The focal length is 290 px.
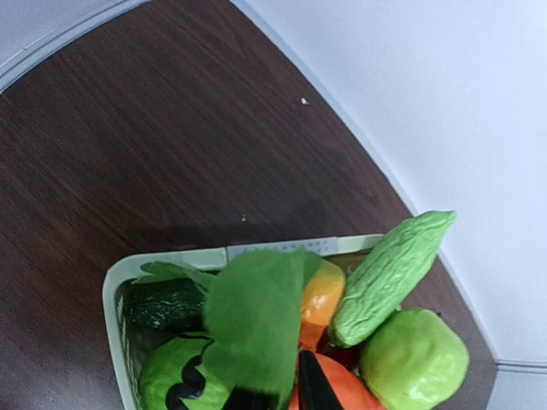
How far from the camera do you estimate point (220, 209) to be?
0.24 metres

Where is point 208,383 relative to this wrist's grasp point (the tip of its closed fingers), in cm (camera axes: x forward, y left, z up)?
(3.8, 3.9, -3.7)

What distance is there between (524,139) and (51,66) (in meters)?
0.49

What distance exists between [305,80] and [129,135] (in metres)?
0.21

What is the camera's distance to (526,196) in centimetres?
28.9

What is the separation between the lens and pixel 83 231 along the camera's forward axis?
17.5 cm

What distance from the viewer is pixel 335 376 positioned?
0.14 m

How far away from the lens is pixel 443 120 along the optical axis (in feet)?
0.97

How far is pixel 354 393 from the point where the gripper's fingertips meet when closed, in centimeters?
8.3

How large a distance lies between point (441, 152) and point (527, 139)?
117 millimetres

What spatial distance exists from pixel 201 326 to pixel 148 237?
0.260 feet

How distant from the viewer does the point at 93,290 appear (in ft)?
0.57

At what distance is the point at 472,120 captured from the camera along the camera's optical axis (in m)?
0.27

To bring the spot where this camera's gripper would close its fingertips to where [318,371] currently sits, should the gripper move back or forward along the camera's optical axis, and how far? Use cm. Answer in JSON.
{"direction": "back", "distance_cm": 1.7}

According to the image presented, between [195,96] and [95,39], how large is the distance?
0.12m

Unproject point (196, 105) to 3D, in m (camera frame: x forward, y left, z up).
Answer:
(0.239, 0.076, 0.097)

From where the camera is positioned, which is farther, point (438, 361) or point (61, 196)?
point (61, 196)

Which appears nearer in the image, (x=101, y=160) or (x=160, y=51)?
(x=101, y=160)

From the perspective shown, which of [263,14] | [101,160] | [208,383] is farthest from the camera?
[263,14]

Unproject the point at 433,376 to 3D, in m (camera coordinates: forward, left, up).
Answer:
(0.136, -0.091, -0.097)

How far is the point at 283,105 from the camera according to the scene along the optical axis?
0.29 m

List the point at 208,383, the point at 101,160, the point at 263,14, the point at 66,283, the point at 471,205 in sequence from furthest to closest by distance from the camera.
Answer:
the point at 471,205 → the point at 263,14 → the point at 101,160 → the point at 66,283 → the point at 208,383

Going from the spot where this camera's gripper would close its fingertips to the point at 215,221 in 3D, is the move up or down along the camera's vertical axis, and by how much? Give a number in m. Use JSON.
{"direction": "up", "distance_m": 0.046}

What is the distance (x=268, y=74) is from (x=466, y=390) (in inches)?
27.52

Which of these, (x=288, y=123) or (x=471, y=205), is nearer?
(x=288, y=123)

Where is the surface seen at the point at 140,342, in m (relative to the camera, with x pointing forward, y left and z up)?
(0.179, 0.103, -0.094)

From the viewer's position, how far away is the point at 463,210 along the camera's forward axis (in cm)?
37.1
